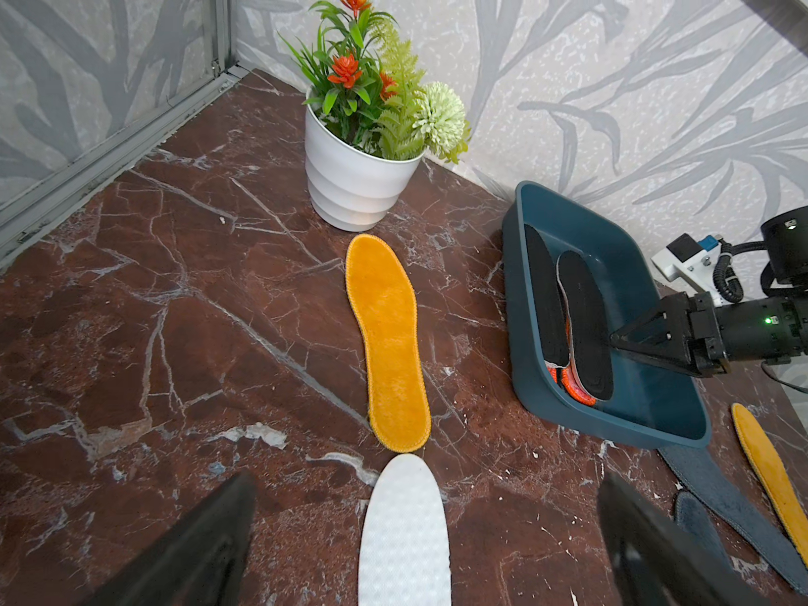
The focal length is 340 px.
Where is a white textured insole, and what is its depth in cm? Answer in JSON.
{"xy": [405, 554], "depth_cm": 25.9}
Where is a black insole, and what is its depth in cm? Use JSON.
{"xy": [580, 291], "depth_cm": 49.9}
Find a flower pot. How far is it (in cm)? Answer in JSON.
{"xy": [358, 184], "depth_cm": 34.4}
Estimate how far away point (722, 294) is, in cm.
37.7
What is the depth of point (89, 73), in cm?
35.3
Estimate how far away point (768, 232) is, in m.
0.34
